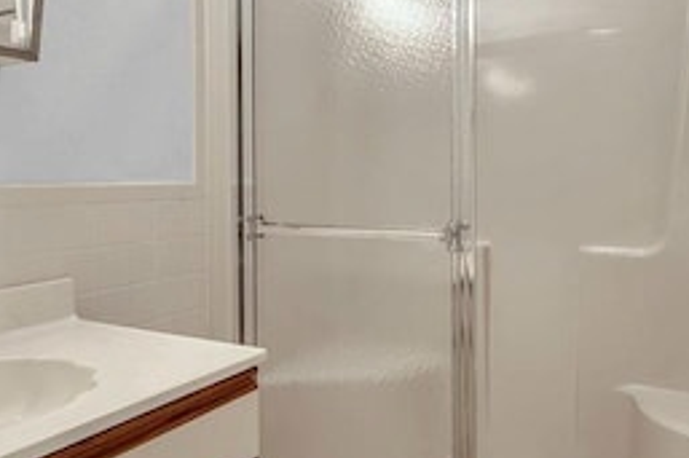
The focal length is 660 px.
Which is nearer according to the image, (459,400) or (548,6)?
(459,400)

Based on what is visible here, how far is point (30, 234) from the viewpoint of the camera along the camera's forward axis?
1365 mm

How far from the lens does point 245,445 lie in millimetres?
1186

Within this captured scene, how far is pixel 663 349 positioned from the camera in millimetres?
2129

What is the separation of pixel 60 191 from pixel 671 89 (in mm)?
1754

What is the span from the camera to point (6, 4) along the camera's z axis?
124 centimetres

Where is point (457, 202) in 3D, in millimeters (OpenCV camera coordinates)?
(271, -78, 1708)

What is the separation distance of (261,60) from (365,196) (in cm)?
52

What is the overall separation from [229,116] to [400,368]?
0.87 meters

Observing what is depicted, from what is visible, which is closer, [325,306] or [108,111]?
[108,111]

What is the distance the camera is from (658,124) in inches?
82.0

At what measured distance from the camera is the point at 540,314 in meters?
2.27

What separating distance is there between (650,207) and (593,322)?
0.40m

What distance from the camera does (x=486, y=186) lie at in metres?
2.15

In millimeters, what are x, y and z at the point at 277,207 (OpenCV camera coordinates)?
(-211, -73, 1952)

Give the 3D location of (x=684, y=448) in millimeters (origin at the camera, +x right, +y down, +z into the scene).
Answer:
(881, 565, 1916)

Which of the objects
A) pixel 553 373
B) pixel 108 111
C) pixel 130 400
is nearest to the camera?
pixel 130 400

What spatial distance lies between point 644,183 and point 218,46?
4.46ft

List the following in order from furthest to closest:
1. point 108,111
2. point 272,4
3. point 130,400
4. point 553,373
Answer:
point 553,373
point 272,4
point 108,111
point 130,400

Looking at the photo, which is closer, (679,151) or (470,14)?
(470,14)

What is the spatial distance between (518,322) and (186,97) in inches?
51.6

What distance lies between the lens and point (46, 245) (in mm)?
1404

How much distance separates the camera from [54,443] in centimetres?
81
